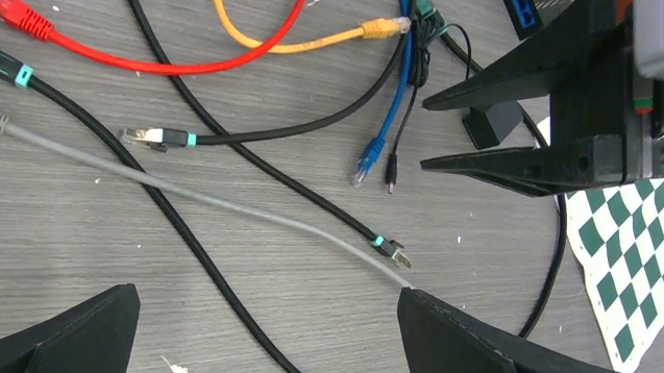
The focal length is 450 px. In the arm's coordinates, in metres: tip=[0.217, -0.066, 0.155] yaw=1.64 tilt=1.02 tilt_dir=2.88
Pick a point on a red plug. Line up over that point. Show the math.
Red plug: at (9, 8)
Where the gripper would land: (154, 283)
Offset right in the picture ≈ -0.084 m
Offset up in the picture ≈ 0.144 m
Picture right, in the arm's axes = (cos(yaw), sin(yaw)) = (cos(1.64), sin(1.64)) = (-0.069, 0.998)
Picture up, in the arm's axes = (-sin(yaw), cos(yaw)) = (-0.998, -0.069)
Move = offset right × picture right + offset up × picture up = -0.084 × (-0.069, 0.998) + 0.144 × (-0.998, -0.069) = (-0.138, -0.094) m
New position = tip + move = (0.217, -0.066) + (-0.138, -0.094) = (0.079, -0.160) m
Length of the move = √((-0.138)² + (-0.094)²) = 0.167 m
Lined up already (within 0.02 m)? 0.167 ≥ 0.02, so no
